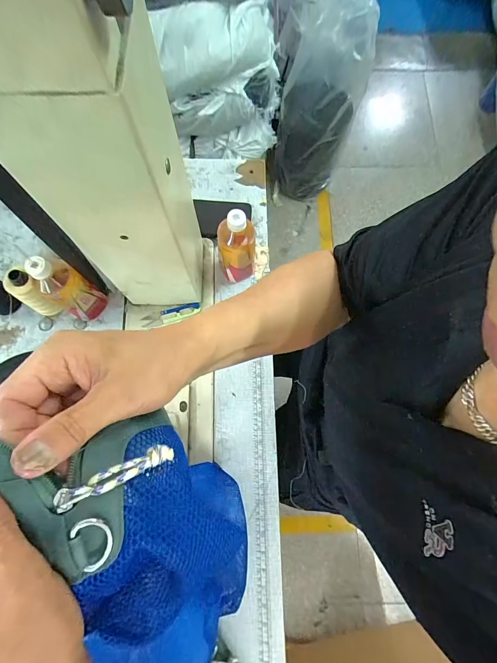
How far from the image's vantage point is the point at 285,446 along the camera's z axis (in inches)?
26.21

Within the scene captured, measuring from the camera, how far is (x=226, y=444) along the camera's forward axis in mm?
602

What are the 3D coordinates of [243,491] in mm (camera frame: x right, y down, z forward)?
(-8, 284, 581)

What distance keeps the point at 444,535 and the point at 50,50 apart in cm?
42.0

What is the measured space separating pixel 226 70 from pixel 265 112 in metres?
0.177

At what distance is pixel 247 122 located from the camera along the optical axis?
1.111m

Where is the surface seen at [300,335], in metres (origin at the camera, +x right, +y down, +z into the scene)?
(0.054, 0.004, 0.341)

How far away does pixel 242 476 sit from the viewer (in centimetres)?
58.8

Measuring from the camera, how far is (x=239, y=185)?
0.736 meters

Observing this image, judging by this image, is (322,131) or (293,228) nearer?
(322,131)

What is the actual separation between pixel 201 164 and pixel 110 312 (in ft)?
1.271

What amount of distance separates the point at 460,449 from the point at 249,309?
183 millimetres

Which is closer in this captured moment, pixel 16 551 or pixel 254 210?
pixel 16 551

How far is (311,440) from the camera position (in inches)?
23.64

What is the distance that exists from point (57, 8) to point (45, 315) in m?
0.558

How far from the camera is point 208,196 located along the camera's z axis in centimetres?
71.7

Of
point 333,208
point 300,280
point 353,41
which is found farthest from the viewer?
point 333,208

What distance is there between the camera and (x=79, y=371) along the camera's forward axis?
0.643ft

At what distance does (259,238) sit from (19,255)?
509 millimetres

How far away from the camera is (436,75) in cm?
160.3

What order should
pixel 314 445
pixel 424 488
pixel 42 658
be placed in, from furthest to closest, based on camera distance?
pixel 314 445 > pixel 424 488 > pixel 42 658

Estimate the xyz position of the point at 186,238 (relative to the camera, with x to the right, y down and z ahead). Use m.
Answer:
(-0.124, -0.188, 0.657)

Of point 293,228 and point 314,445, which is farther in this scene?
point 293,228
